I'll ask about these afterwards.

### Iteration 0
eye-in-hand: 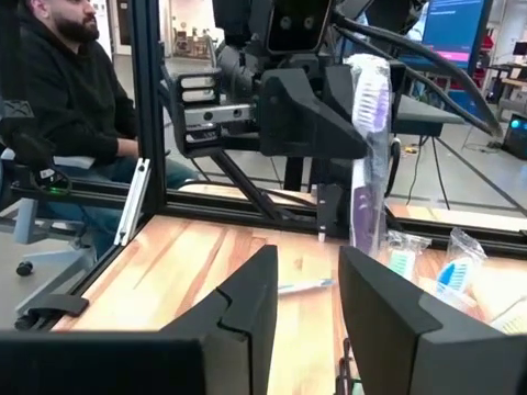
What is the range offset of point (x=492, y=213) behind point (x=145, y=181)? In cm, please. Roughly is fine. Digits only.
222

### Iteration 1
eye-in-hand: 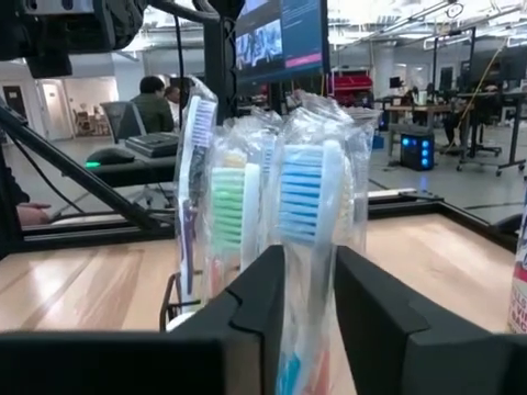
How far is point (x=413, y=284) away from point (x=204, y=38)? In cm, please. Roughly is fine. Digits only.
45
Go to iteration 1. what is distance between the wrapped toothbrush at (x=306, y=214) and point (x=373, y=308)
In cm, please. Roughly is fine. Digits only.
4
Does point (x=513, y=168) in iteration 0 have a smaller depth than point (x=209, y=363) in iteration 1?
No

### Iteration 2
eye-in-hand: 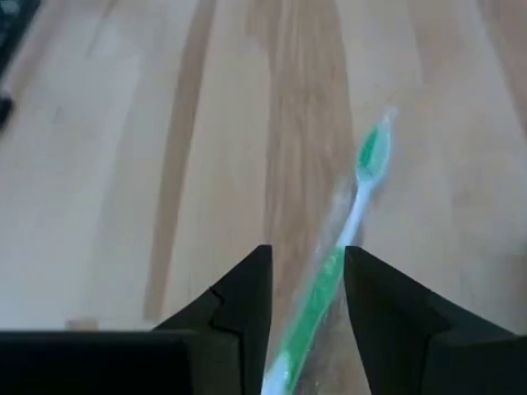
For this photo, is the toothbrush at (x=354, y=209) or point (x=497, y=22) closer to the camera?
toothbrush at (x=354, y=209)

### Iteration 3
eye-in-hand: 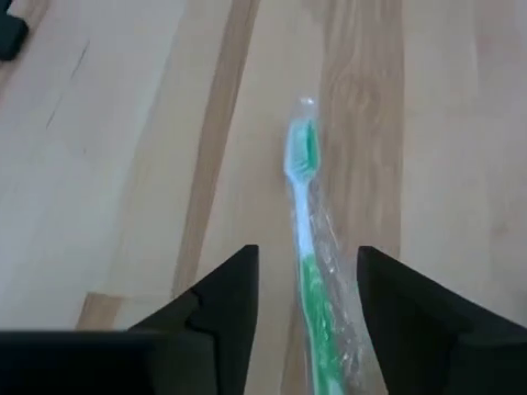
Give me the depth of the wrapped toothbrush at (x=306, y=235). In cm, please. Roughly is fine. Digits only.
16
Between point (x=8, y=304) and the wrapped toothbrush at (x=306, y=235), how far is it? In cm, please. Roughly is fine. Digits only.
13
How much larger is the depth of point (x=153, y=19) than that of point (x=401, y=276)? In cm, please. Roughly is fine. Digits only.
13
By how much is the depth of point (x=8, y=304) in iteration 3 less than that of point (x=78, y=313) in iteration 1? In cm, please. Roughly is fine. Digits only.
24
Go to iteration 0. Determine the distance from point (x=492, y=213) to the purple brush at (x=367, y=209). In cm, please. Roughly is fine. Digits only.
319
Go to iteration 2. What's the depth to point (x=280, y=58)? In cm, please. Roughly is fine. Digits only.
22
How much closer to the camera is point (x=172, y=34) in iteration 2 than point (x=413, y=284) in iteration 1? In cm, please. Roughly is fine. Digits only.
16
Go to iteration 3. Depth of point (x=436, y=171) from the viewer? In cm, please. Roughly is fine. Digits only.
17
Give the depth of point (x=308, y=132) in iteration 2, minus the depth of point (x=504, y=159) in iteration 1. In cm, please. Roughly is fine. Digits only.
-433
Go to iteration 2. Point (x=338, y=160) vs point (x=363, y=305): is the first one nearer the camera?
No
